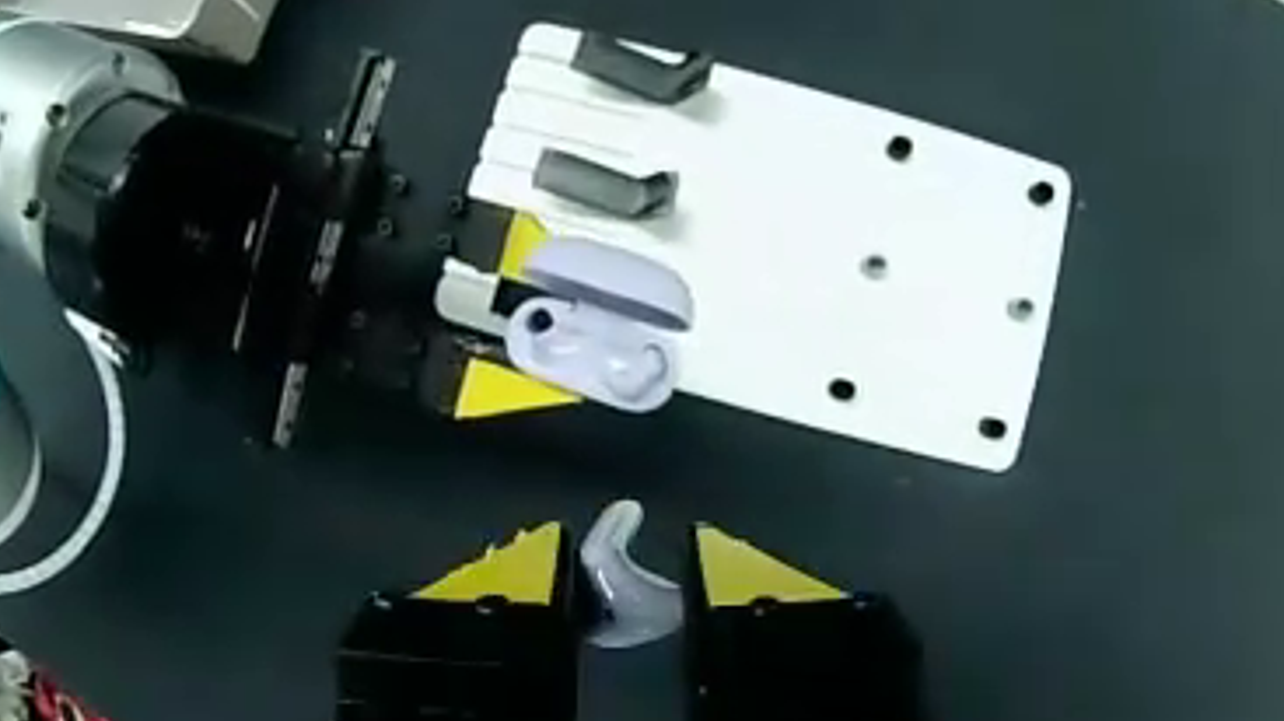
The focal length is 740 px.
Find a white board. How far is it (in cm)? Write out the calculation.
Position in the image: (862, 250)
Endpoints: (722, 399), (809, 93)
Size in the image = √((809 - 722)² + (399 - 93)²) = 318 px
Physical size ≈ 15.6 cm
Depth = focal length × physical size / size in the image = 740 × 15.6 / 318 = 36.3 cm
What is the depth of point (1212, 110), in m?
0.343
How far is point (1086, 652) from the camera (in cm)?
30.7
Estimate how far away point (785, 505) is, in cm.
33.6
